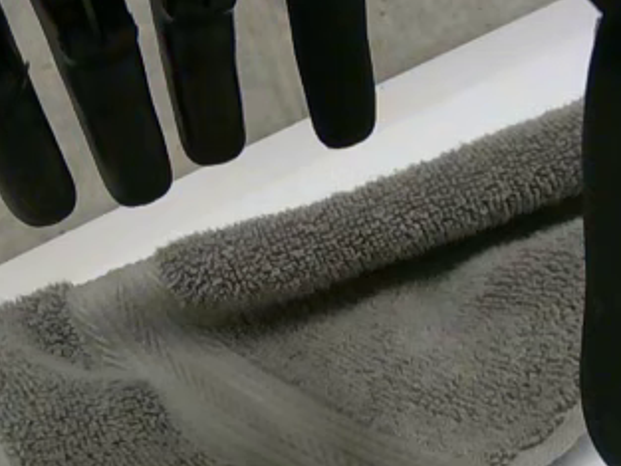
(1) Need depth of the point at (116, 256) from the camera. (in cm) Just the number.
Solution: 57.3
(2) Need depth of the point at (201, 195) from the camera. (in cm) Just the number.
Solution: 62.2
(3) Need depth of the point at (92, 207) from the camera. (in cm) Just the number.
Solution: 65.5
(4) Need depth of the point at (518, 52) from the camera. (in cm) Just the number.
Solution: 67.9
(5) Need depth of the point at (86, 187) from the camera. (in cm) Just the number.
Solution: 64.9
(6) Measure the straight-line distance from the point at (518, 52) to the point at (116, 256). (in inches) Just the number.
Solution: 14.8
